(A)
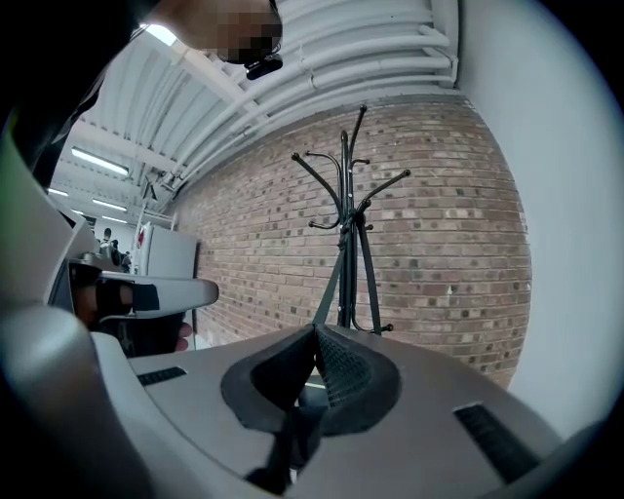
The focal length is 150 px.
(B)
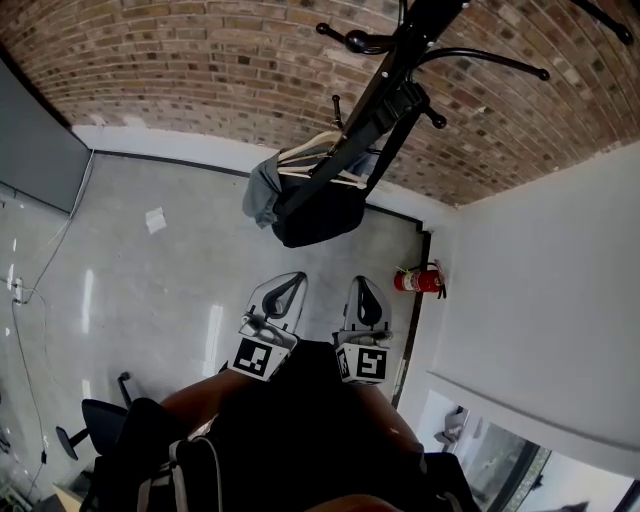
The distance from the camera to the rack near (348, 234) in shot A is 0.364 metres.
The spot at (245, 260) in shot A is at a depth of 1.061 metres.
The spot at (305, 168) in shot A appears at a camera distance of 0.371 metres.
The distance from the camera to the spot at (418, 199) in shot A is 0.621 metres.
